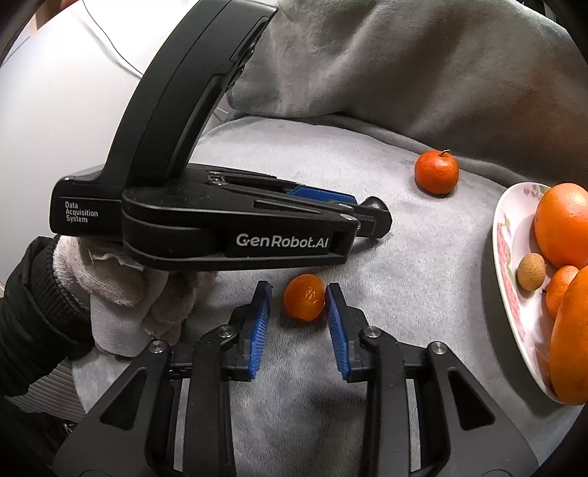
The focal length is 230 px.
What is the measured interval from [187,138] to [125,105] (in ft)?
1.08

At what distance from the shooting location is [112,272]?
6.9 cm

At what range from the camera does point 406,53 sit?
142 millimetres

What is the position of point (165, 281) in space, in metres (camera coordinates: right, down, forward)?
(-0.065, 0.025, 0.097)

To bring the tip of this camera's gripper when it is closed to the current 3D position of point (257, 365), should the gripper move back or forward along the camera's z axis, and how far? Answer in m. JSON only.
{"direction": "back", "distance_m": 0.056}

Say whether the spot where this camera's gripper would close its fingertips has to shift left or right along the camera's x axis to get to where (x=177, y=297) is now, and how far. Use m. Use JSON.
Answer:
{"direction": "left", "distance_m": 0.064}

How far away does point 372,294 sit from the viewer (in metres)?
0.13

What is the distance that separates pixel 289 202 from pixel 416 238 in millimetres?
105

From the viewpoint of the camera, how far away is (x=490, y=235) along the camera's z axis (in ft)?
0.41

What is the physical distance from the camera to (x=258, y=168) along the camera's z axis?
0.798ft

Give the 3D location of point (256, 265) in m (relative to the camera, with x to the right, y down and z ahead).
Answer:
(-0.012, 0.011, 0.068)

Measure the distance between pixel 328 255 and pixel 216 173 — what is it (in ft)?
0.24

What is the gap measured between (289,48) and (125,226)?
0.29m

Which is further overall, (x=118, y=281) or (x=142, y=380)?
(x=118, y=281)

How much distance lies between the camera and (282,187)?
14.4cm

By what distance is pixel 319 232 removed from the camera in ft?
0.25

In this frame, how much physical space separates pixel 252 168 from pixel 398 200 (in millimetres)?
159

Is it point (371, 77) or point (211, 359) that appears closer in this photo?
point (211, 359)

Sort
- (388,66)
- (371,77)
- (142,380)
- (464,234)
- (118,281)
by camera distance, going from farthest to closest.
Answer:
(371,77)
(388,66)
(464,234)
(118,281)
(142,380)

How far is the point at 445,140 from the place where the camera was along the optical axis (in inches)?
7.43

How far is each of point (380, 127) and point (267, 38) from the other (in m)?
0.21

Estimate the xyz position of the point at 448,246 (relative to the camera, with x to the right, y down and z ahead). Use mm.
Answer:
(108, 10, 133)

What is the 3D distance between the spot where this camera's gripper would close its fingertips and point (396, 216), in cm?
9.5

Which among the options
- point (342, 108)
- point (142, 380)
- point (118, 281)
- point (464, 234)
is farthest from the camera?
point (342, 108)

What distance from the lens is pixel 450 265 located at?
0.407ft

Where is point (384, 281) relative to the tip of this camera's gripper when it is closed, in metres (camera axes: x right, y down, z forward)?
(0.054, -0.005, 0.002)
